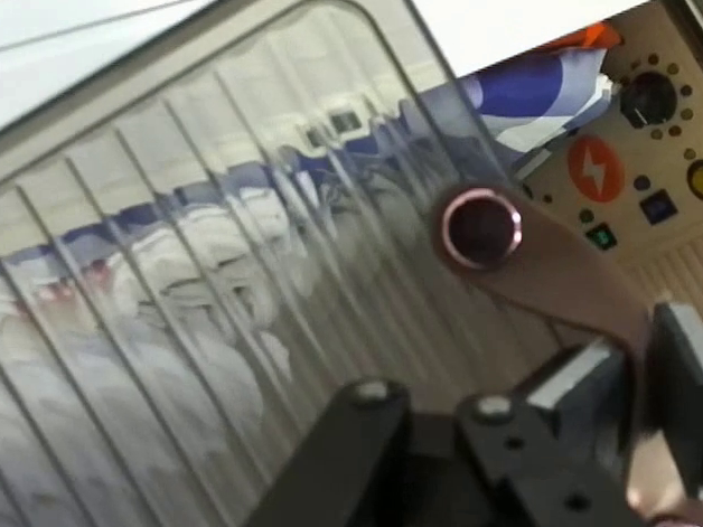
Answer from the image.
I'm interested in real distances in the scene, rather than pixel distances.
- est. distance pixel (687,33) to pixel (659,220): 0.11 m.
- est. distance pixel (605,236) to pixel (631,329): 0.33 m.
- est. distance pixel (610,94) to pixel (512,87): 0.09 m.
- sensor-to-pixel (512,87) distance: 0.35 m.
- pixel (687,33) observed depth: 0.36 m.
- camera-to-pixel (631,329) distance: 0.15 m.
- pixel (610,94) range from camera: 0.41 m.
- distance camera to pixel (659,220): 0.43 m.
